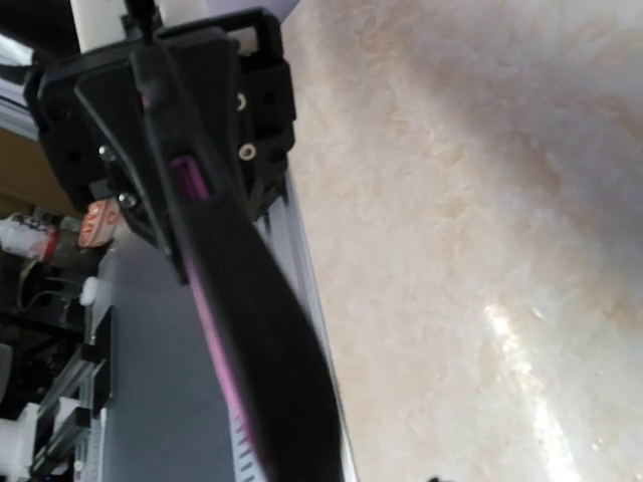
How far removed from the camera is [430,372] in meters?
0.28

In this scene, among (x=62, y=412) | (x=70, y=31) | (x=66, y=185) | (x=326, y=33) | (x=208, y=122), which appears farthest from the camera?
(x=62, y=412)

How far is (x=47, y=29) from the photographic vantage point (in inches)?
8.19

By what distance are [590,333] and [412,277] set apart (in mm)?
121

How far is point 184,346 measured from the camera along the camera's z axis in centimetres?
52.7

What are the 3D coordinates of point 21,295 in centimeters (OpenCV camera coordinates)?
(-185.1, 34.1, 294.2)

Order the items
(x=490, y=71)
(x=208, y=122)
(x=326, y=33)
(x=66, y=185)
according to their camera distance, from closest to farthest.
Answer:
(x=208, y=122) < (x=66, y=185) < (x=490, y=71) < (x=326, y=33)

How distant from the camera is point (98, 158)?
19.2 centimetres

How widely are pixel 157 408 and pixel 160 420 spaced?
0.02 m

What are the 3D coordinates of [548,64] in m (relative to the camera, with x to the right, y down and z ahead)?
(0.138, -0.105, 0.280)

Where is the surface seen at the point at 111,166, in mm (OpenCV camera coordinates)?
(-75, -28, 179)

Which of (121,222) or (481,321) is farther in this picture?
(121,222)

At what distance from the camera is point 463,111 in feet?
1.07

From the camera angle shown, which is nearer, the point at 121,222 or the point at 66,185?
the point at 66,185

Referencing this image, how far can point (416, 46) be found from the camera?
38.8 centimetres

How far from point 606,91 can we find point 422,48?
0.17 meters

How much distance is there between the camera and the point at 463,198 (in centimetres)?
30.2

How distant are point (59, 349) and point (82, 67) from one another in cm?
365.2

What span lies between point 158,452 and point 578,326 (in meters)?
0.44

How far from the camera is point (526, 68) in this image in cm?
29.3

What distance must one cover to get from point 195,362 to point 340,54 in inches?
13.17

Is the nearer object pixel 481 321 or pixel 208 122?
pixel 208 122

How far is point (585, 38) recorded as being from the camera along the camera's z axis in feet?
0.86
